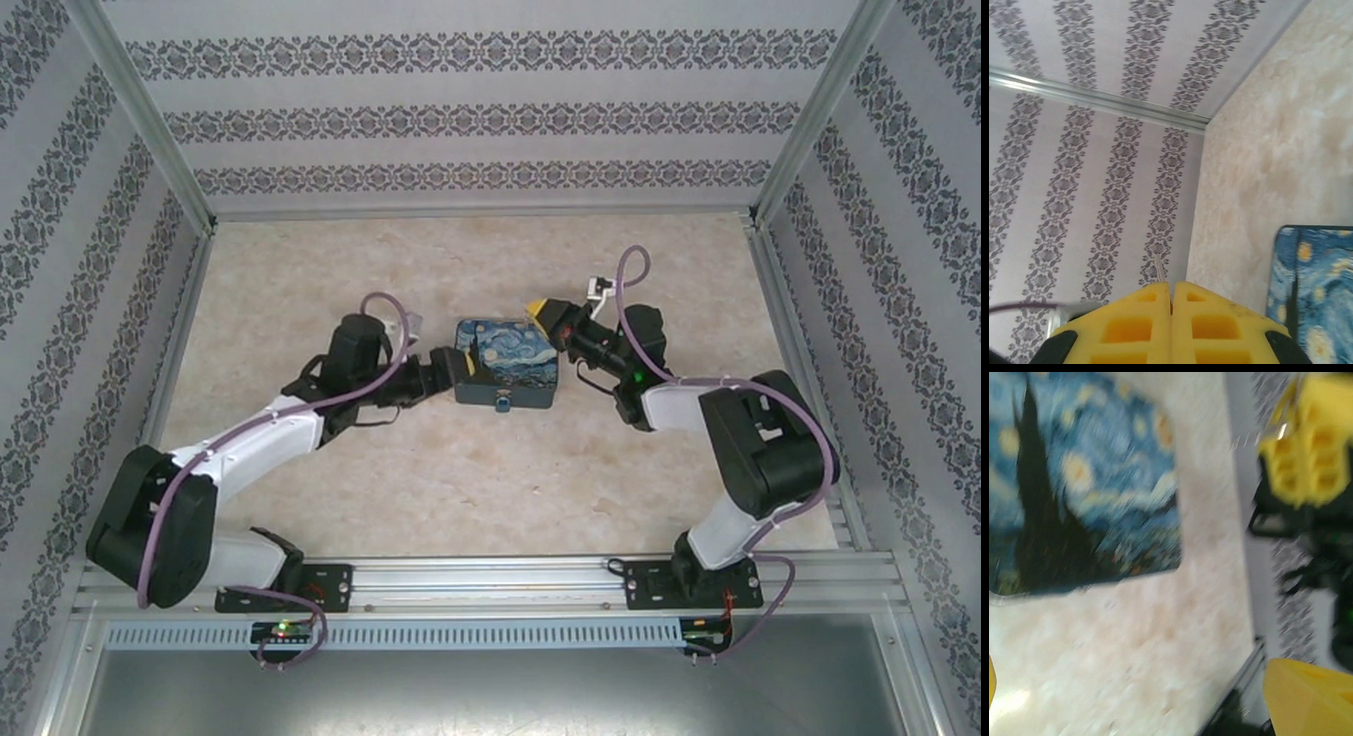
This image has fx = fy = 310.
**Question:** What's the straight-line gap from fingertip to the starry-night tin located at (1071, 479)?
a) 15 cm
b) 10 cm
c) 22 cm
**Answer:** b

